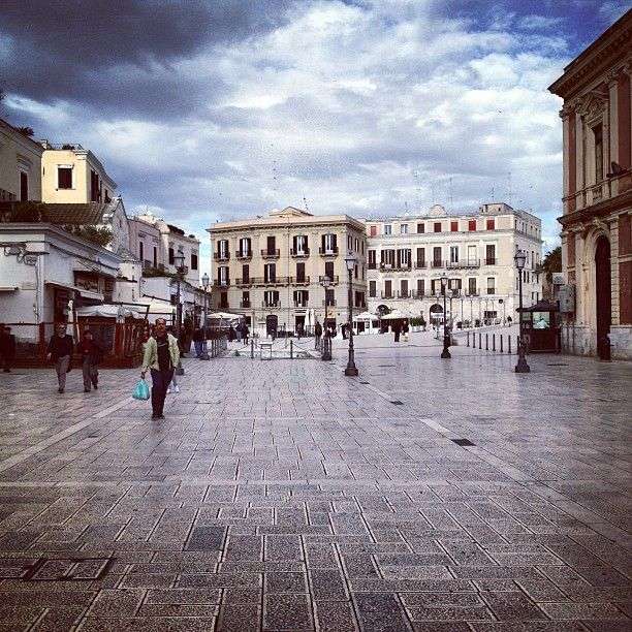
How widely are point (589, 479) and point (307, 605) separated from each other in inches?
163

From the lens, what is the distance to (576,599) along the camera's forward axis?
4.07 metres

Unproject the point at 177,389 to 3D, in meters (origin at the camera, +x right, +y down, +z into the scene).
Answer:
(-3.11, 1.65, 16.75)

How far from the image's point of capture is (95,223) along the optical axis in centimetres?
3928

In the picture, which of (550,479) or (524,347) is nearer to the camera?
(550,479)

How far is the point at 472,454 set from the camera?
8.54 meters

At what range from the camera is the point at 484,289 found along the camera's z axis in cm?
7856

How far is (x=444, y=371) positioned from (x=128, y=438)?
14583 mm

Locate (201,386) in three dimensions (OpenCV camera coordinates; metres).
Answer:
(-2.75, 1.70, 18.00)

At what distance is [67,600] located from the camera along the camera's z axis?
161 inches

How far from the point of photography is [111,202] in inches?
1640

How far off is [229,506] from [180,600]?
209cm

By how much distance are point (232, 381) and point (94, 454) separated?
11.0 meters

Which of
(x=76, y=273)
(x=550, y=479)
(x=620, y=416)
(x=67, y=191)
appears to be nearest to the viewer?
(x=550, y=479)

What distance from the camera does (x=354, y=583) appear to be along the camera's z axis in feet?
14.2

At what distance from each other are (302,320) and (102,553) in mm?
73652

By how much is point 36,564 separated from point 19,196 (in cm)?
3389

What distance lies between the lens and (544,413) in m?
12.3

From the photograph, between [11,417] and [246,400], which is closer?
[11,417]

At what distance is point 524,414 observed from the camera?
12.2 metres

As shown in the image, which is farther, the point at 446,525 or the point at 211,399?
the point at 211,399

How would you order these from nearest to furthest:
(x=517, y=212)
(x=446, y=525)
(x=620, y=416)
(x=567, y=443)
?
(x=446, y=525) < (x=567, y=443) < (x=620, y=416) < (x=517, y=212)

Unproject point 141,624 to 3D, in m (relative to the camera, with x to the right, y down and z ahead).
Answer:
(-0.87, 1.55, 3.75)
